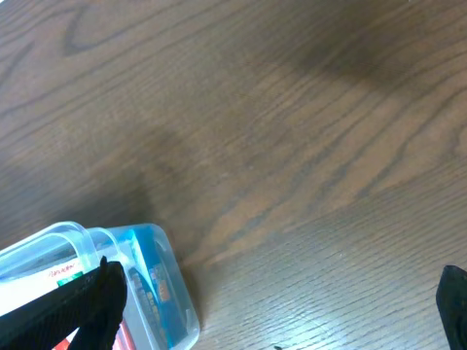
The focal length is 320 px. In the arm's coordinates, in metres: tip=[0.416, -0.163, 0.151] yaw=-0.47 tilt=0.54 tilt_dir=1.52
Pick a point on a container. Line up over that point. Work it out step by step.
Container: at (47, 261)
Where the gripper would land: (329, 229)
Gap right in the picture ≈ -0.191 m
Gap up in the picture ≈ -0.021 m
Picture right, in the arm's axes = (cos(yaw), sin(yaw)) = (cos(-0.47), sin(-0.47)) = (0.892, -0.453)
Picture up, in the arm's axes = (-sin(yaw), cos(yaw)) = (0.453, 0.892)
Move = gap right × picture right + gap up × picture up = -0.191 × (0.892, -0.453) + (-0.021) × (0.453, 0.892) = (-0.180, 0.068) m
Goal = tip + move = (0.416, -0.163) + (-0.180, 0.068) = (0.236, -0.095) m
Length of the move = √((-0.180)² + 0.068²) = 0.192 m
Lined up to begin with (within 0.02 m)? 0.192 ≥ 0.02, so no
